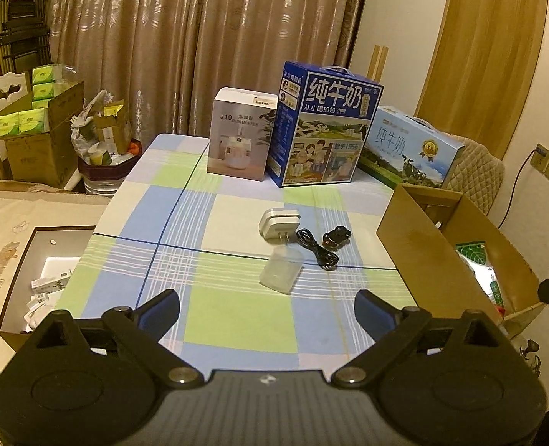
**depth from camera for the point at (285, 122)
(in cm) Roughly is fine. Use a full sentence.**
The point at (285, 122) lies at roughly 59 centimetres from the camera.

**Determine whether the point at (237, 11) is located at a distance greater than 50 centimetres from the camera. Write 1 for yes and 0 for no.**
1

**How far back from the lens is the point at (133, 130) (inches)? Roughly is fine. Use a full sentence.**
The camera is separated from the point at (133, 130) by 60 inches.

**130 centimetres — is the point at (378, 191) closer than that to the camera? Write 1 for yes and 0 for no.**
1

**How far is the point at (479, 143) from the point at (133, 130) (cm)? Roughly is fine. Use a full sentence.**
The direct distance between the point at (479, 143) and the point at (133, 130) works out to 177 centimetres.

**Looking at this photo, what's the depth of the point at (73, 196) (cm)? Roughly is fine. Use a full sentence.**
In camera coordinates, the point at (73, 196) has a depth of 88 centimetres.

